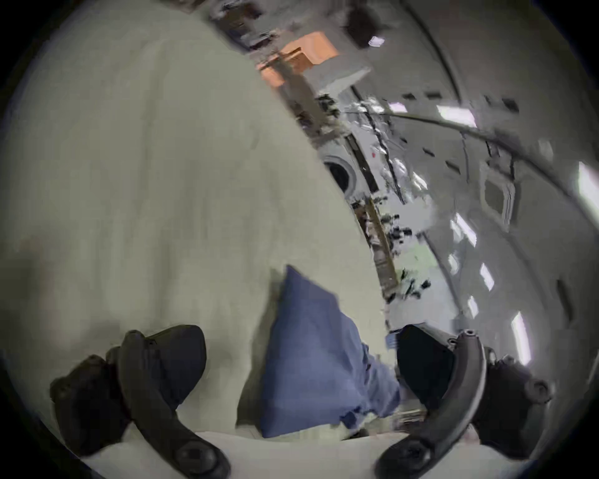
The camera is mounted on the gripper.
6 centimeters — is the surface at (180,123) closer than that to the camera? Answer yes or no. No
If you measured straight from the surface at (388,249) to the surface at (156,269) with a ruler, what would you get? 200.8 centimeters
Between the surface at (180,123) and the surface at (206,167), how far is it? 6.0 centimeters
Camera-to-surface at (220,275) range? 12.4 centimeters
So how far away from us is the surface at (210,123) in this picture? 16.9 centimeters
